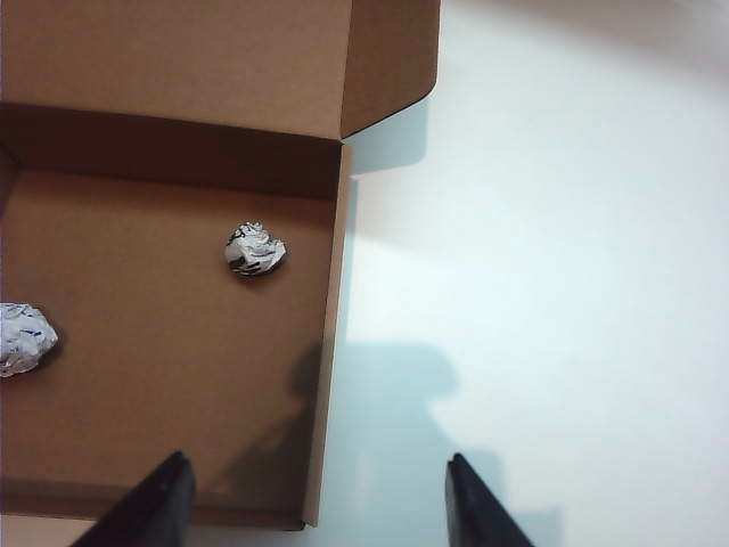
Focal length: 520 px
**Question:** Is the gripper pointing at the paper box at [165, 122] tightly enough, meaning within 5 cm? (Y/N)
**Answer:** N

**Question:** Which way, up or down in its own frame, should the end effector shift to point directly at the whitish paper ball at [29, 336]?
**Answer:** It's down.

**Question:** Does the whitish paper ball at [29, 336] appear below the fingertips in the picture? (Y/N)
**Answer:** N.

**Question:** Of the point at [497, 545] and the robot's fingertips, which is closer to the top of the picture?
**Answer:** The robot's fingertips are closer to the top edge than the point at [497, 545].

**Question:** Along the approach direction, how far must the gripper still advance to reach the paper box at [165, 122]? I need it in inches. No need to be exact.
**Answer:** Close to 8 in.

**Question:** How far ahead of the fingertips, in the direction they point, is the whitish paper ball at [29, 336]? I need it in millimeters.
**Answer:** Roughly 140 mm.

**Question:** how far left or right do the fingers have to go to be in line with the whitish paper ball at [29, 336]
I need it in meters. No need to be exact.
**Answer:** About 0.17 m to the left, I think.

